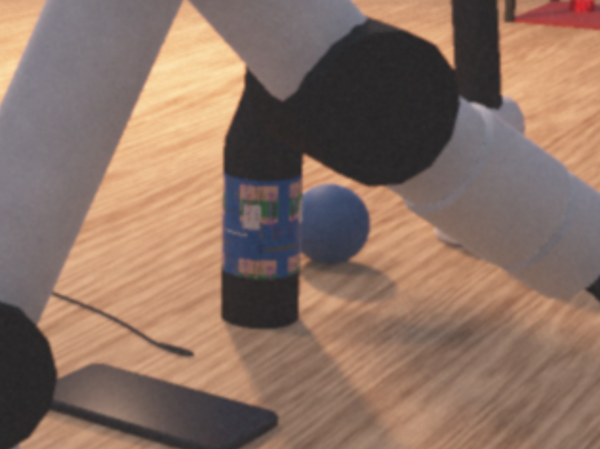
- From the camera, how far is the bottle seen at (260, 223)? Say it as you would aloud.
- One hundred twenty-seven centimetres
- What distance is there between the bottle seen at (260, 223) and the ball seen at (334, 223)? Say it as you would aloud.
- Sixteen centimetres
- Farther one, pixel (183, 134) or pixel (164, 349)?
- Pixel (183, 134)
